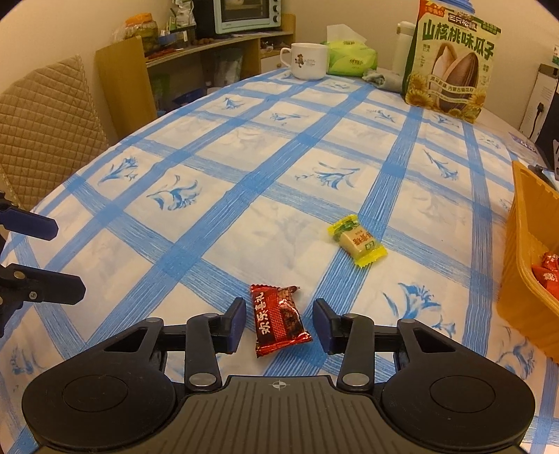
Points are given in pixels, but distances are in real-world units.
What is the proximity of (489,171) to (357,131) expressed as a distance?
0.736 ft

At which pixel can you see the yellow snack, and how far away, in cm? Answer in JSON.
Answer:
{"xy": [356, 241], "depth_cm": 19.6}

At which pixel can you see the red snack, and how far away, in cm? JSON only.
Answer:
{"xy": [280, 320], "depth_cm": 15.1}

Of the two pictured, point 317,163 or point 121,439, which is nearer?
point 121,439

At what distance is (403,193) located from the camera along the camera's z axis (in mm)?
252

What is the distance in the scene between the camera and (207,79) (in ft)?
3.882

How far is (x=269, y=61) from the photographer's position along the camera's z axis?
1062 millimetres

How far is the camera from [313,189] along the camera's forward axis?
0.253 metres

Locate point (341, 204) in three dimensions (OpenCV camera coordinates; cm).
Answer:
(5.8, -3.4, 23.8)

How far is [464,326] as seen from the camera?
15.7 cm

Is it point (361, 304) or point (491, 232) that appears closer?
point (361, 304)

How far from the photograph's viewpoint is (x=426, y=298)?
0.175 m

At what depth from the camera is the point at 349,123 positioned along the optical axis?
35.5cm

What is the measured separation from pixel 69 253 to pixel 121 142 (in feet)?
0.727

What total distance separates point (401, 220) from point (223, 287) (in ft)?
0.552

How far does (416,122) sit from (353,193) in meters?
0.269

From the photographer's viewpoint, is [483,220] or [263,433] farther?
[483,220]

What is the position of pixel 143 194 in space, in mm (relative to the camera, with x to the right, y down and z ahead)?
(-148, -51, 253)

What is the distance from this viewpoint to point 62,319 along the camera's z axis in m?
0.157
